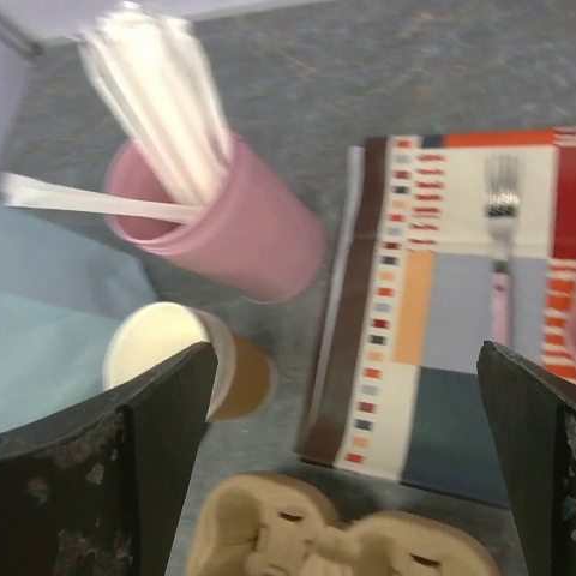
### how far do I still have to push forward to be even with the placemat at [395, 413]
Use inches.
Still 3.4 inches.

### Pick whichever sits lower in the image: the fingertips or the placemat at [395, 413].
In the image, the placemat at [395, 413] appears lower than the fingertips.

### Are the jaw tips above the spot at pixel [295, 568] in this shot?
Yes.

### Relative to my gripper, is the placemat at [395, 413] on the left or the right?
The placemat at [395, 413]? right.

